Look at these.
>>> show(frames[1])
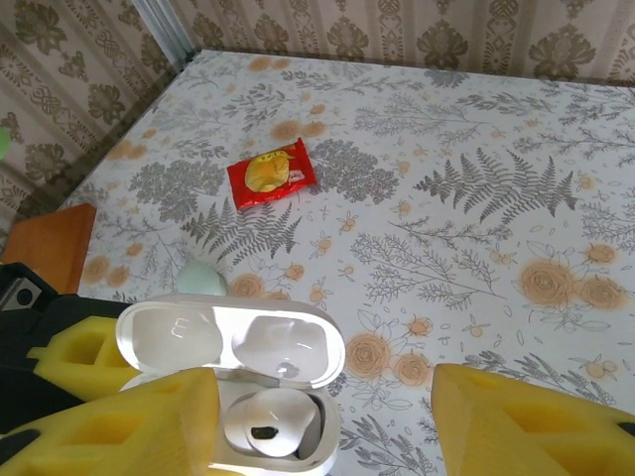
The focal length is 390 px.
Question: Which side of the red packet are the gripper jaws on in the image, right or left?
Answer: right

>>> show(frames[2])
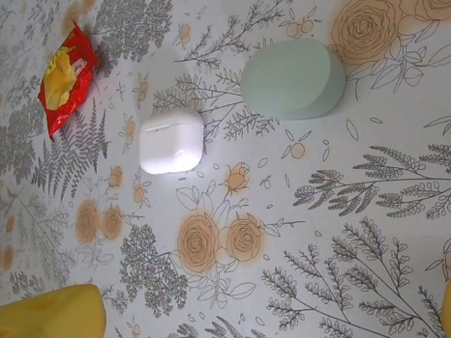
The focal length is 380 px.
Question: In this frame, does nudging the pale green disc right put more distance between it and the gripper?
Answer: yep

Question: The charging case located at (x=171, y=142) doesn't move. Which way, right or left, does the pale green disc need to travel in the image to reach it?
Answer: left

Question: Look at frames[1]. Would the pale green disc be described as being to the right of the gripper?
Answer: nope

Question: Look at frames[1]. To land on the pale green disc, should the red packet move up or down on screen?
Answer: down

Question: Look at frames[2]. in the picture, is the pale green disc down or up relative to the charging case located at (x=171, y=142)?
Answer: up

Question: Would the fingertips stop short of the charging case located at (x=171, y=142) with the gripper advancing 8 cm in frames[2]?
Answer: yep

